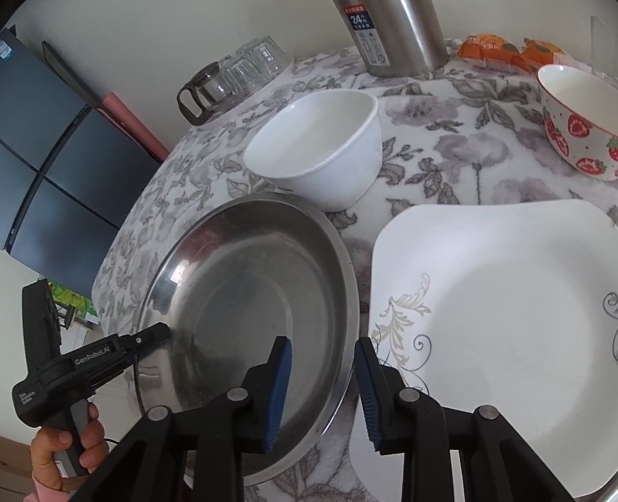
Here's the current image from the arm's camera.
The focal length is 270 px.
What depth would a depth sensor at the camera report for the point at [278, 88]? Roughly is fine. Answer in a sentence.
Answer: Measured from the camera, the point at [278, 88] is 454 mm away.
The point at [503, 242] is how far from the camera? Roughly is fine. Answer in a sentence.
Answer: Along the camera's viewing axis, the point at [503, 242] is 132 mm out.
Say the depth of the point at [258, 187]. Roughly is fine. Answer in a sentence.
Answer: The point at [258, 187] lies at roughly 293 mm from the camera.
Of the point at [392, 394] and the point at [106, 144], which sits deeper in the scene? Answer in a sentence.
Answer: Out of the point at [392, 394] and the point at [106, 144], the one further from the camera is the point at [106, 144].
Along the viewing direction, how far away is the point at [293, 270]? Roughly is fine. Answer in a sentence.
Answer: The scene depth at the point at [293, 270] is 206 mm.
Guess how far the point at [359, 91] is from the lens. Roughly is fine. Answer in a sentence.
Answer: The point at [359, 91] has a depth from the camera of 191 mm.
